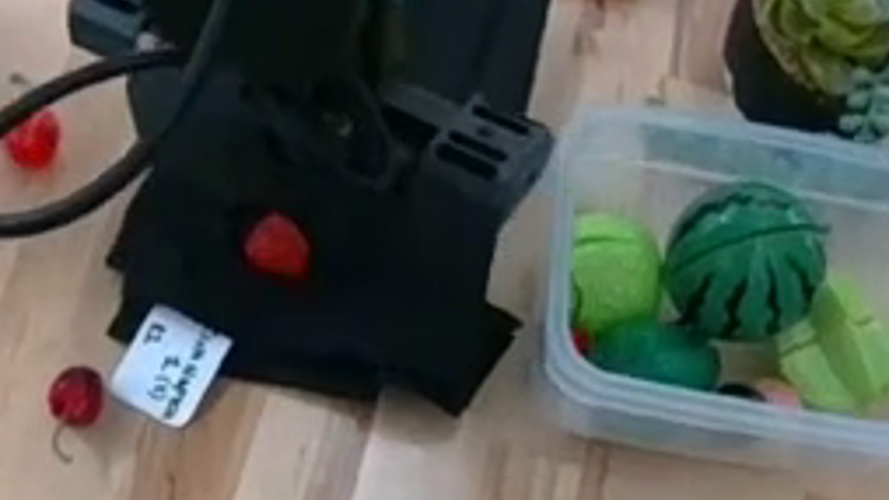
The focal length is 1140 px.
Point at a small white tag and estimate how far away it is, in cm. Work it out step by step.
Pixel: (176, 358)
Edges: (143, 410), (195, 323)
Span in pixels = √((195 − 143)² + (410 − 323)²) = 101 px
True span ≈ 4.1 cm
Distance from the camera = focal length × true span ÷ span in pixels = 1140 × 4.1 ÷ 101 = 46.3 cm
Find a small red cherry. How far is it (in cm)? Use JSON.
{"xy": [274, 250], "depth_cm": 47.0}
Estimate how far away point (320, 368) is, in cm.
46.5
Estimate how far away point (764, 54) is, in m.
0.49
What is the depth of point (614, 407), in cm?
40.7
